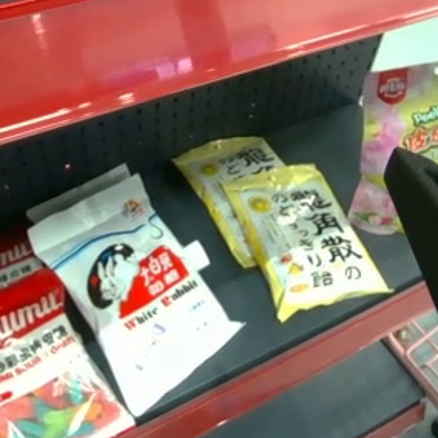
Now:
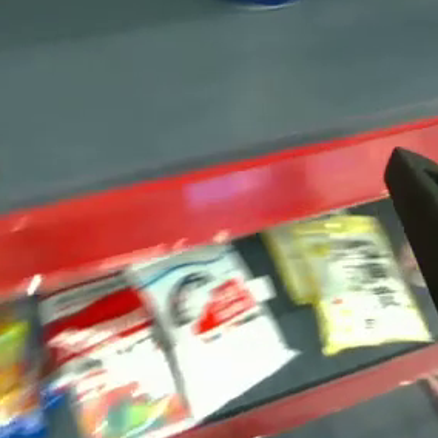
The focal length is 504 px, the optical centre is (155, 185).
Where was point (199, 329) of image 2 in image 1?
[126, 309]
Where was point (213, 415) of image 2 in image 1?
[151, 410]
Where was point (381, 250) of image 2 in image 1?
[329, 198]
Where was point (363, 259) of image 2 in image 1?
[310, 210]
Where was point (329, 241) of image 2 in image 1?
[271, 194]
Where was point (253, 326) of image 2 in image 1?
[189, 299]
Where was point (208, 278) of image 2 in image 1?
[134, 248]
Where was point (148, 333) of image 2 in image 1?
[60, 324]
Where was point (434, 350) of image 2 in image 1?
[396, 302]
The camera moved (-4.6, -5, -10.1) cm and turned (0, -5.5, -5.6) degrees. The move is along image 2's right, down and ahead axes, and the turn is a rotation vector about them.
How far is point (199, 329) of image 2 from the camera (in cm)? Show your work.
In image 1: (126, 309)
Lens distortion: small
Corrected for the turn = (126, 309) rotated by (0, 5.5, 5.6) degrees = (162, 308)
Shift in x = 162 - 199 = -37 px
Pixels from centre = 162 - 155 = 7 px
Depth = (focal length * move right - pixels from centre * move ahead) / shift = (504 * (-4.6) - 7 * (-10.1)) / (-37) = (-2318.4 - (-70.7)) / (-37) = -2247.7 / (-37) = 60.7 cm
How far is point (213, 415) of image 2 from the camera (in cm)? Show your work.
In image 1: (151, 410)
Lens distortion: small
Corrected for the turn = (151, 410) rotated by (0, 5.5, 5.6) degrees = (177, 411)
Shift in x = 177 - 213 = -36 px
Pixels from centre = 177 - 155 = 22 px
Depth = (focal length * move right - pixels from centre * move ahead) / shift = (504 * (-4.6) - 22 * (-10.1)) / (-36) = (-2318.4 - (-222.2)) / (-36) = -2096.2 / (-36) = 58.2 cm
